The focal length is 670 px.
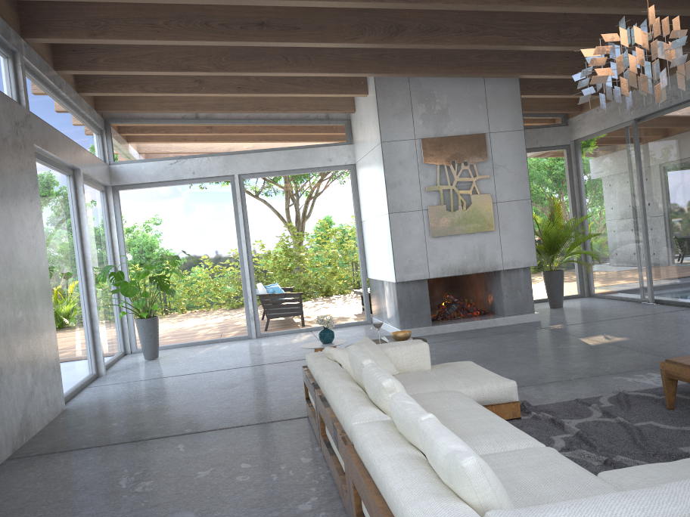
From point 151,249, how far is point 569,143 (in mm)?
7303

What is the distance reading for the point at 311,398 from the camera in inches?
196

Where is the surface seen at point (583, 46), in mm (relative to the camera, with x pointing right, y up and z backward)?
(2687, 2389, -7607)

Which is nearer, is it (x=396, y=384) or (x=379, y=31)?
(x=396, y=384)

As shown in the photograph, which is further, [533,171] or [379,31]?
[533,171]

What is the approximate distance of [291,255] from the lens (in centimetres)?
1106

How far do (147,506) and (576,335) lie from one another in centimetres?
564

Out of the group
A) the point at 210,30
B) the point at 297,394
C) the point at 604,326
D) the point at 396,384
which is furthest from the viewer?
the point at 604,326

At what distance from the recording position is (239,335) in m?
10.9

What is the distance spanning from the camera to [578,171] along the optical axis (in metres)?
11.7

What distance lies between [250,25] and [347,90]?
265cm

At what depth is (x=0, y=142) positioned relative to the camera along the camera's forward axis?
5.71m

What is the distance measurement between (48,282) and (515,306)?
20.0ft

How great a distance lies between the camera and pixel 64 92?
8207mm

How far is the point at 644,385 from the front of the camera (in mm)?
5254

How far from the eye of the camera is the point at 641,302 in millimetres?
10303

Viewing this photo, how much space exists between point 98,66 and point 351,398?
242 inches

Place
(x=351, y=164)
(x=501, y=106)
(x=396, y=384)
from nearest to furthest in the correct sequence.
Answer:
(x=396, y=384), (x=501, y=106), (x=351, y=164)

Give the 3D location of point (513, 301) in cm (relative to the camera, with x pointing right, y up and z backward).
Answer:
(238, -61, -951)

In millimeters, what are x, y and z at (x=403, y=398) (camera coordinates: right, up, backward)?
(254, -609, -2908)

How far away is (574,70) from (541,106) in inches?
88.6

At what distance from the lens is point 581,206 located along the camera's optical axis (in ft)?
38.4

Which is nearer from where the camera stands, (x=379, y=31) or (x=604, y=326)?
(x=379, y=31)
